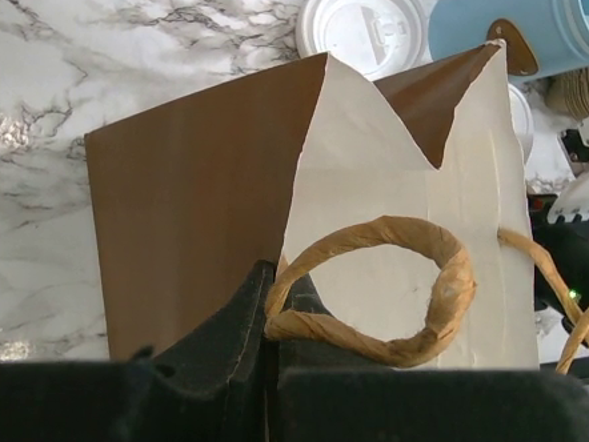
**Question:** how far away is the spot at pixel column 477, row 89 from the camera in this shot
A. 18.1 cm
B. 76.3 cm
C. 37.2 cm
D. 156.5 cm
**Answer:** A

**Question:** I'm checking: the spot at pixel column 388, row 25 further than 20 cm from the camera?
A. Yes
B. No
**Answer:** A

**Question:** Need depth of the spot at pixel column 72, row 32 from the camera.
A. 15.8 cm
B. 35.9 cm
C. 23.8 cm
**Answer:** B

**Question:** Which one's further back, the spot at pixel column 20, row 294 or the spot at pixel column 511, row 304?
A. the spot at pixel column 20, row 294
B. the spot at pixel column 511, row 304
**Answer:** A

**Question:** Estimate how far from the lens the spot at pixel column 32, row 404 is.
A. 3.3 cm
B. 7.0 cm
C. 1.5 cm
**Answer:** A

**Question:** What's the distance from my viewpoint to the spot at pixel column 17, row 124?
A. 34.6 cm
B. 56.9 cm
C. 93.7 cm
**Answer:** A

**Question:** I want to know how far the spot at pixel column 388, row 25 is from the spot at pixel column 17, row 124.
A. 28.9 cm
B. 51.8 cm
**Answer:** A

